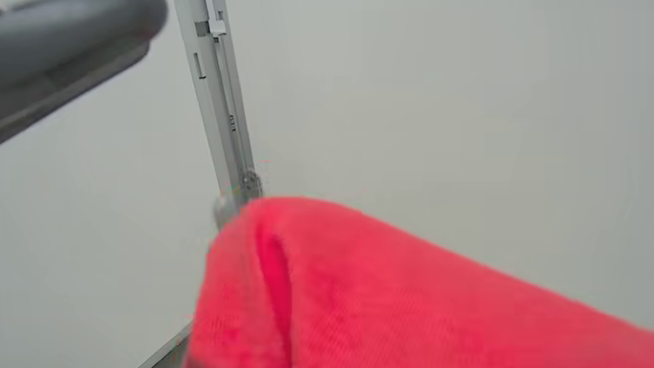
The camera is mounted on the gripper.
The distance from the camera to the spot at column 376, row 6 is 60.0 centimetres.
The distance between the lens and the spot at column 551, row 112 is 54.9 centimetres.
The range from the camera to the spot at column 403, row 95 is 63.2 centimetres.
